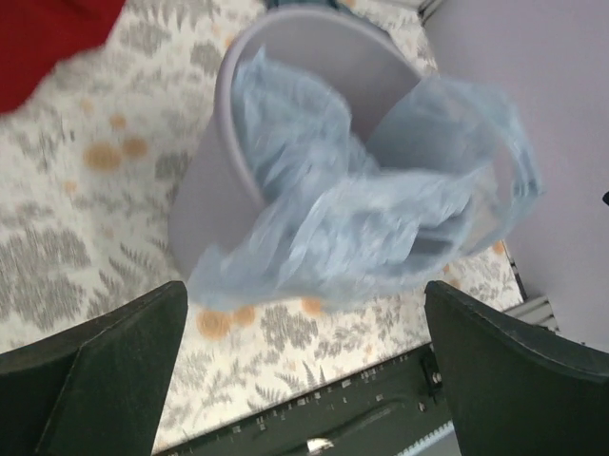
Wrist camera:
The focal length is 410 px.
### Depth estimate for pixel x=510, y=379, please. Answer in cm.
8.5 centimeters.

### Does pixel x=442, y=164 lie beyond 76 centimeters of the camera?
No.

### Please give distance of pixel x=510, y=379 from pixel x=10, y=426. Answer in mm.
92 millimeters.

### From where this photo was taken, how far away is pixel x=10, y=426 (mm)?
63 millimeters.

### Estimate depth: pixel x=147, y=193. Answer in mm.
502 millimeters.

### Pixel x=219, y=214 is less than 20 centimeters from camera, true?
No.

